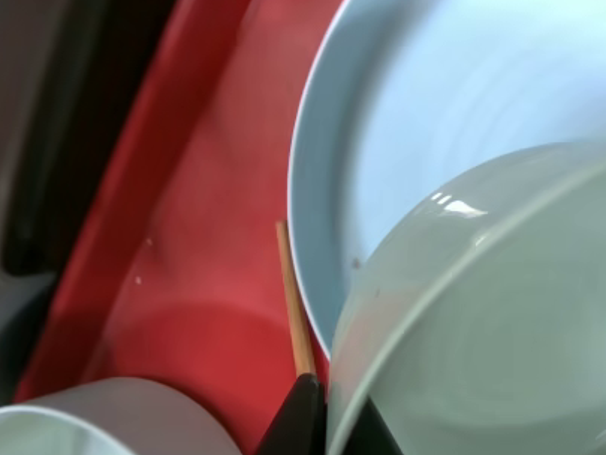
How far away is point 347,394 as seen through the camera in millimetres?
81

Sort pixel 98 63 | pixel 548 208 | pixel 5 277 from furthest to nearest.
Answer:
pixel 5 277 > pixel 98 63 > pixel 548 208

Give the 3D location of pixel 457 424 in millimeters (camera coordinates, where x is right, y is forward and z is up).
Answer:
(45, 141, -58)

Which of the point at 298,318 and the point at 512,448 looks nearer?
the point at 512,448

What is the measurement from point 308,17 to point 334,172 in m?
0.05

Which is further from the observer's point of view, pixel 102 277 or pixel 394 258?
pixel 102 277

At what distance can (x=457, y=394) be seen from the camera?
0.456 ft

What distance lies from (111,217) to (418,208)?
0.368 ft

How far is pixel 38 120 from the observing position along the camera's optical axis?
16.1 cm

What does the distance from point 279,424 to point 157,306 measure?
0.13m

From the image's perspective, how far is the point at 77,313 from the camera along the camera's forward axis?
20.0 cm

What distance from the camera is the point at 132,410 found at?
0.563ft

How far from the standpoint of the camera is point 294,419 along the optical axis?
0.07 meters

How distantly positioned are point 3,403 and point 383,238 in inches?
7.63

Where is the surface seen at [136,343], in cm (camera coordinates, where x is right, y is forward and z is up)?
(-6.6, 19.9, -4.7)

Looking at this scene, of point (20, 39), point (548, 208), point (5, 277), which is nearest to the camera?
point (548, 208)

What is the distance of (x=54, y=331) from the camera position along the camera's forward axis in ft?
0.67

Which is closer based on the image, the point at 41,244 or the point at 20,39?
the point at 20,39

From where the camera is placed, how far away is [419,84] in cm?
13.7

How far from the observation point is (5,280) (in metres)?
0.19

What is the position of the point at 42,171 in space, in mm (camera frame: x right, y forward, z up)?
(-90, 173, 20)
